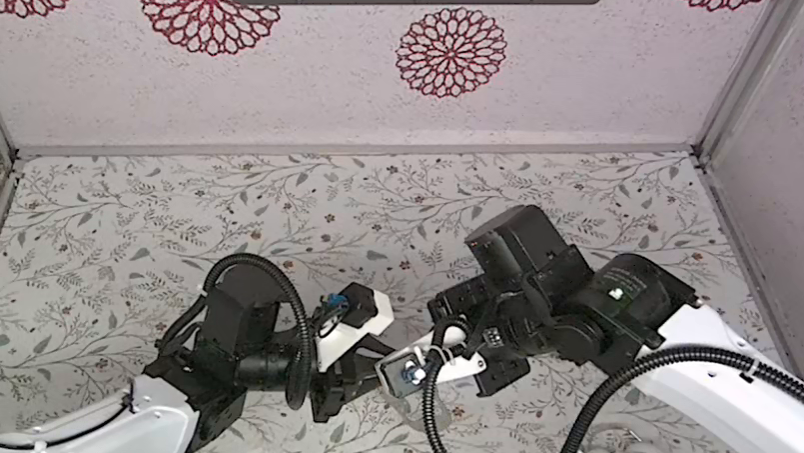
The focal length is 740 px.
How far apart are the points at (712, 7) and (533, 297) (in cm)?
75.7
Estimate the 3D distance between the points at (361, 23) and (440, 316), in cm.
58.1
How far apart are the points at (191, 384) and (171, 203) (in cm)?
57.3
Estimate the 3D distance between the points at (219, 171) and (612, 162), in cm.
65.1
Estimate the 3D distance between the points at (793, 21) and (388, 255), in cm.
66.5
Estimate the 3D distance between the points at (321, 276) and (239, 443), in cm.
27.3
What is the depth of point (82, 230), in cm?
113.7
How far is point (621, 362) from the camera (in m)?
0.52
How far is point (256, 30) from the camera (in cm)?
110.7
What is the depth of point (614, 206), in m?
1.17
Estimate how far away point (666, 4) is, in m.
1.08
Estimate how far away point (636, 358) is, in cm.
50.7
